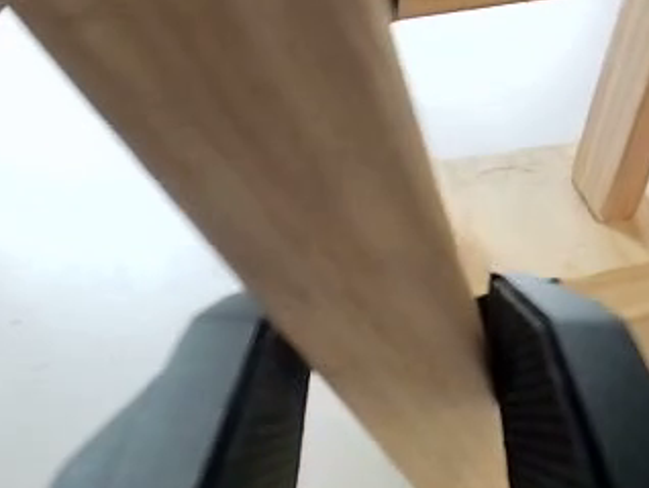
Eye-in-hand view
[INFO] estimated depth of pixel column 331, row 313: 0.076 metres
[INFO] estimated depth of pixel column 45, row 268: 0.346 metres
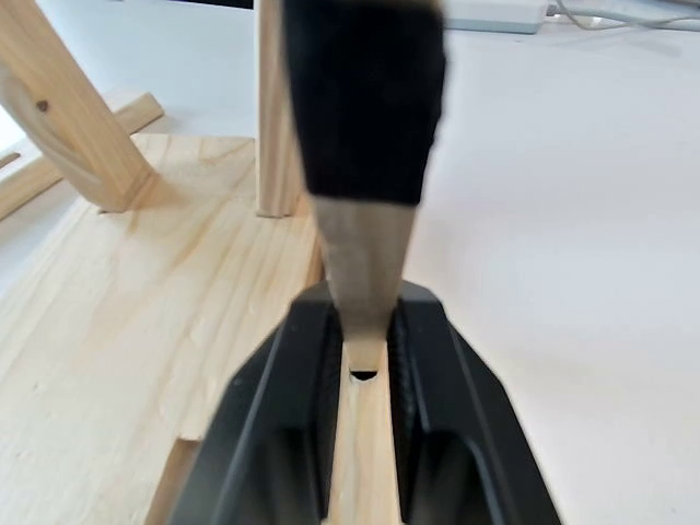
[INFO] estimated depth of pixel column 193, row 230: 0.158 metres
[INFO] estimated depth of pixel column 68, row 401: 0.110 metres
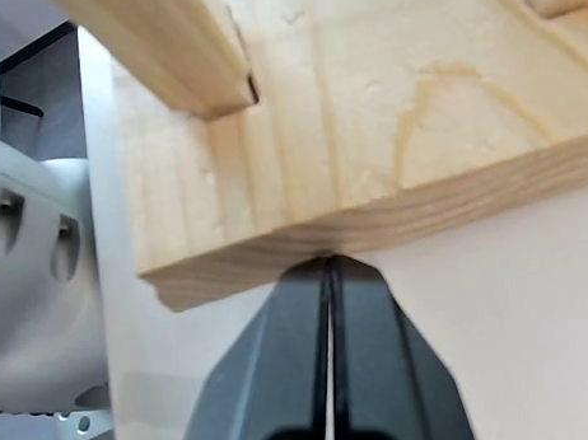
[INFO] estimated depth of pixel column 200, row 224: 0.084 metres
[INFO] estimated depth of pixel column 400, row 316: 0.067 metres
